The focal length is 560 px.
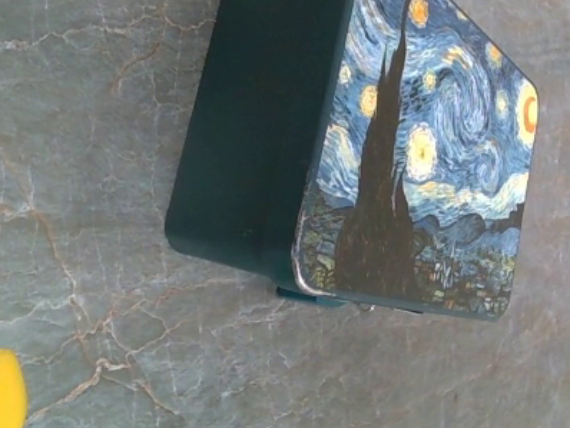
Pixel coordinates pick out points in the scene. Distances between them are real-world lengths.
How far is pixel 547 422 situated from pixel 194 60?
542 millimetres

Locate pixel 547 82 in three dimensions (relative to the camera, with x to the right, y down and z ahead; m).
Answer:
(0.247, -0.124, 0.515)

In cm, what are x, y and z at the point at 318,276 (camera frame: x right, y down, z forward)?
(1.1, 2.0, 18.2)

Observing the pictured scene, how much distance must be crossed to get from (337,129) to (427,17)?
70mm

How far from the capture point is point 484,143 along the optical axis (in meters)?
0.260

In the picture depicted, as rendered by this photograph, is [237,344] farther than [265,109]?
Yes

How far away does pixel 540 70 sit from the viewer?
501mm

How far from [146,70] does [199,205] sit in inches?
2.20

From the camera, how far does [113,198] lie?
0.210m

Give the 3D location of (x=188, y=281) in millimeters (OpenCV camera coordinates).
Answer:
(-40, 28, 239)

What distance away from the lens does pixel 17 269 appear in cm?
18.8

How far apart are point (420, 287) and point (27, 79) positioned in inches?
6.45

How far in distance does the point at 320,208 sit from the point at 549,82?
43.2cm

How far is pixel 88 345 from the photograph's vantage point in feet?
0.686

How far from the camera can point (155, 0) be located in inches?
8.37

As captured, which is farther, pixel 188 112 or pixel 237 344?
pixel 237 344

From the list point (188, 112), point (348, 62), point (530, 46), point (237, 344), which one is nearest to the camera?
point (348, 62)

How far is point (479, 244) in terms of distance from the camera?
0.264 m

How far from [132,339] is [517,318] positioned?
0.390 meters

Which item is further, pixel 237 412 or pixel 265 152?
pixel 237 412

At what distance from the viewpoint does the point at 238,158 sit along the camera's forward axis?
0.664 feet

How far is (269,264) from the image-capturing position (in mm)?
181

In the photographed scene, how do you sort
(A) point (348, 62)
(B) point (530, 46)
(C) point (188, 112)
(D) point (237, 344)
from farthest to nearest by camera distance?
(B) point (530, 46), (D) point (237, 344), (C) point (188, 112), (A) point (348, 62)
